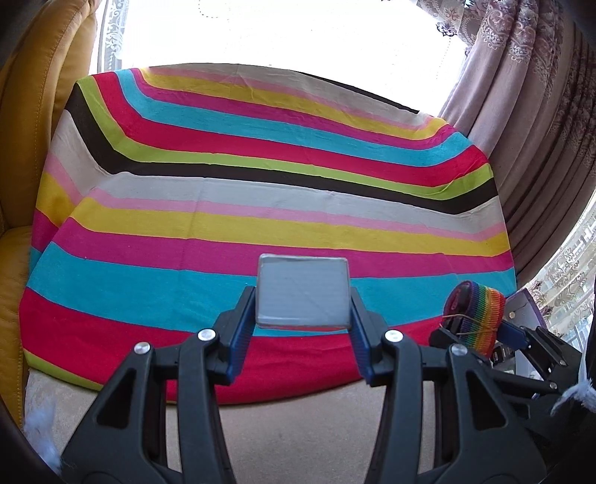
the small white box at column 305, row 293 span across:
4.2 cm
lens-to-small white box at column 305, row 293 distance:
10.0 cm
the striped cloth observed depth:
30.4 cm
